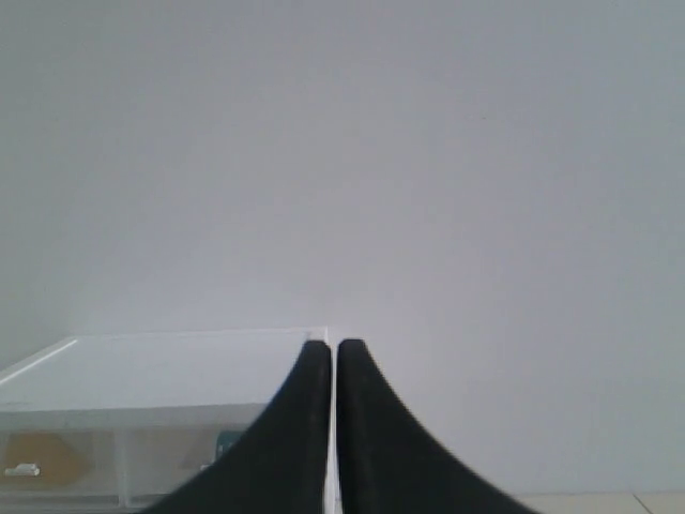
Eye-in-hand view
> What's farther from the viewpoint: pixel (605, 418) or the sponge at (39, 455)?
Between the sponge at (39, 455) and pixel (605, 418), the one that lies farther from the camera is pixel (605, 418).
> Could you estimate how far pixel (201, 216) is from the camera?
Pixel (201, 216) appears at a camera distance of 62.1 centimetres.
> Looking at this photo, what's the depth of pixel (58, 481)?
The distance from the camera to pixel (58, 481) is 48.3 centimetres.
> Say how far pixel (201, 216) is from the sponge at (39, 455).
distance from pixel (201, 216) to the sponge at (39, 455) is roughly 28.3 centimetres
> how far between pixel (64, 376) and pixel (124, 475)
distance from pixel (64, 376) to pixel (124, 475) is roughly 14.2 centimetres
